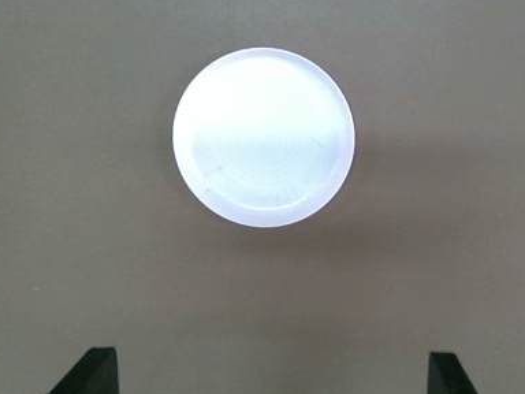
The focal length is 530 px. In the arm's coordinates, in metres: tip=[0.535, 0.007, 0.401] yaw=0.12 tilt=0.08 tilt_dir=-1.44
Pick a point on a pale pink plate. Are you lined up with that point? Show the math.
Pale pink plate: pixel (264, 138)
Where the gripper would land: (297, 154)
Offset right in the picture ≈ -0.034 m
Offset up in the picture ≈ 0.017 m
Picture right, in the arm's axes = (cos(yaw), sin(yaw)) = (cos(0.12), sin(0.12)) = (0.993, 0.120)
Picture up, in the arm's axes = (-sin(yaw), cos(yaw)) = (-0.120, 0.993)
Move = offset right × picture right + offset up × picture up = -0.034 × (0.993, 0.120) + 0.017 × (-0.120, 0.993) = (-0.036, 0.013) m
Target = tip + move = (0.535, 0.007) + (-0.036, 0.013) = (0.499, 0.020) m
Distance to move = √((-0.036)² + 0.013²) = 0.038 m
Lined up (within 0.02 m)? 0.038 ≥ 0.02, so no
